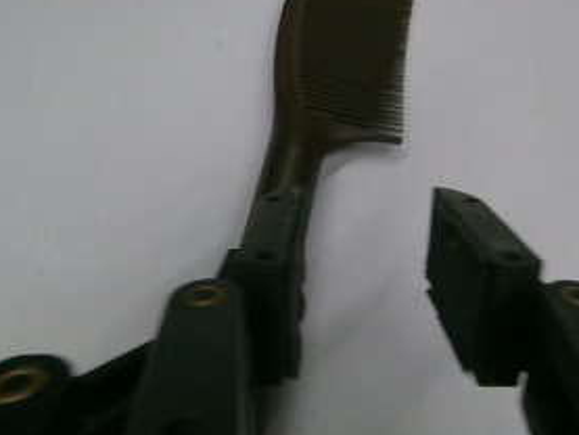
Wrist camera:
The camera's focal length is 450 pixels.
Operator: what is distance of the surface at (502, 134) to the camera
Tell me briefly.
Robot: It's 0.162 metres away.
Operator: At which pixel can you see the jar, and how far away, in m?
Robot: No jar in view, so I can't say.
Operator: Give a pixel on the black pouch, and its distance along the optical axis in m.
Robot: The camera can't see the black pouch from here.
